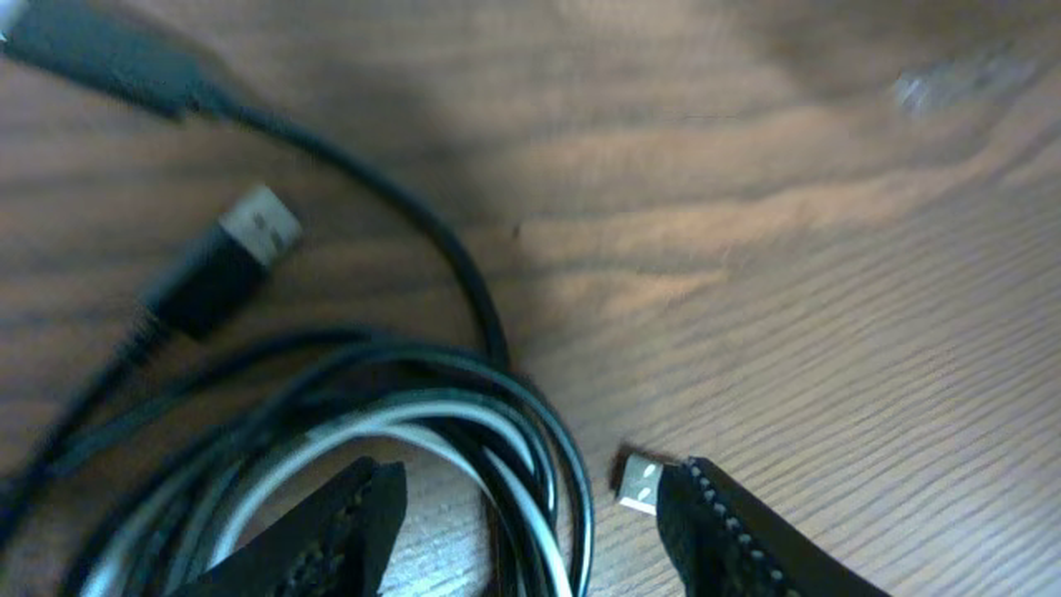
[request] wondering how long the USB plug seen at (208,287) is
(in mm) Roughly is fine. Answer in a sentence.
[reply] Along its longest axis, the USB plug seen at (208,287) measures 35 millimetres.
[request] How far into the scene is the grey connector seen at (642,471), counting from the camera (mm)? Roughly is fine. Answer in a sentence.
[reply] From where the picture was taken, the grey connector seen at (642,471) is about 145 millimetres away.
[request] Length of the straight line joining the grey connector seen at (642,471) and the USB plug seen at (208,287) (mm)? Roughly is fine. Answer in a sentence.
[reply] Measured point to point, the grey connector seen at (642,471) and the USB plug seen at (208,287) are 115 millimetres apart.
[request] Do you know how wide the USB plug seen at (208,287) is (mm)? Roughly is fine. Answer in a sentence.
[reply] The real-world width of the USB plug seen at (208,287) is close to 16 millimetres.
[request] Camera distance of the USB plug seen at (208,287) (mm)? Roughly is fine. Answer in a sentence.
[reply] The USB plug seen at (208,287) lies at roughly 115 millimetres from the camera.
